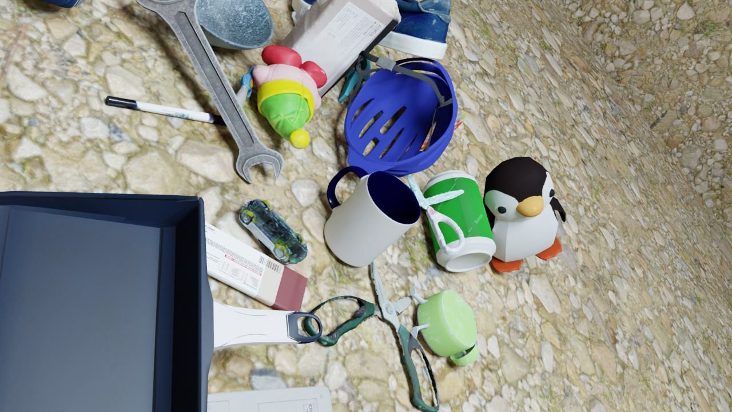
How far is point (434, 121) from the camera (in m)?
0.849
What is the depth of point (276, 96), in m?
0.618
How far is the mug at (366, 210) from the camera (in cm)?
64.8
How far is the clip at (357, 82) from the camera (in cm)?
85.7
